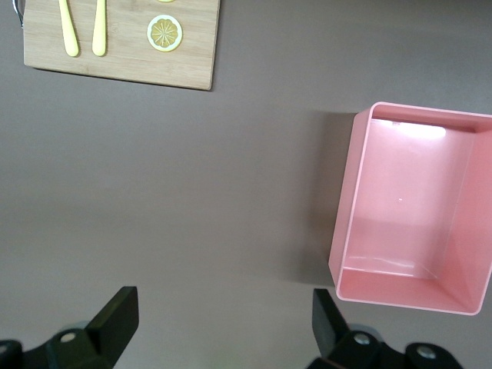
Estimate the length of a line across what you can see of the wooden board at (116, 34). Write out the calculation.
Actual span ≈ 33.0 cm
Endpoints: (24, 25), (214, 45)
Span in pixels = √((214 − 24)² + (45 − 25)²) = 191 px
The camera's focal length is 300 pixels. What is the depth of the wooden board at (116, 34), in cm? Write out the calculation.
Distance from the camera = focal length × actual span ÷ span in pixels = 300 × 33.0 ÷ 191 = 51.8 cm
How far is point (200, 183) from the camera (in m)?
0.56
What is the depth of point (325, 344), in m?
0.12
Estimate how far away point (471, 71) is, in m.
0.51
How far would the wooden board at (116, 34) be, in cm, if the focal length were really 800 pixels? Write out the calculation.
Distance from the camera = focal length × actual span ÷ span in pixels = 800 × 33.0 ÷ 191 = 138.2 cm
